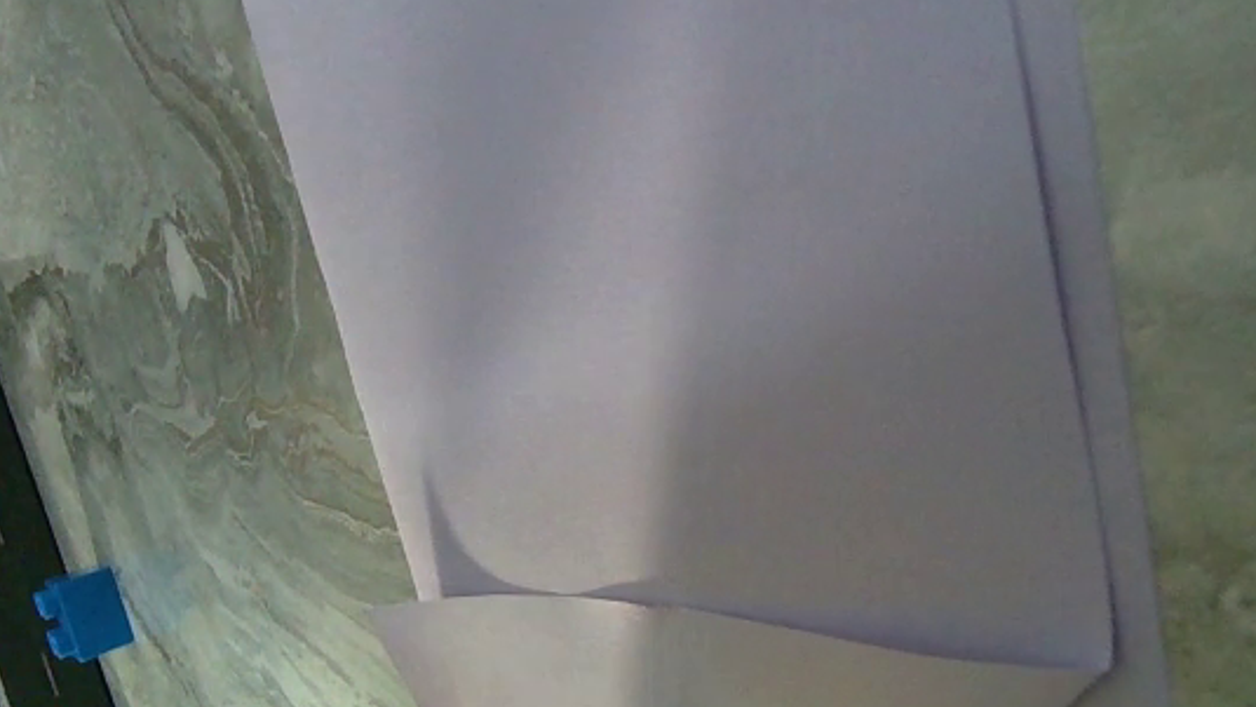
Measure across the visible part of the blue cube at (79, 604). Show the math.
Real size ≈ 3.5 cm
Endpoints: (69, 573), (97, 658)
Size in the image = √((97 - 69)² + (658 - 573)²) = 89 px
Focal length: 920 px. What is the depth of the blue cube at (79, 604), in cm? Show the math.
Distance from the camera = focal length · real size / size in the image = 920 · 3.5 / 89 = 36.2 cm
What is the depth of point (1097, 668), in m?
0.058
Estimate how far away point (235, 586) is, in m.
0.217
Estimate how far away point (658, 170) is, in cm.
7.6
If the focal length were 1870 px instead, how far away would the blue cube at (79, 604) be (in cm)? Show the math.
Distance from the camera = focal length · real size / size in the image = 1870 · 3.5 / 89 = 73.5 cm
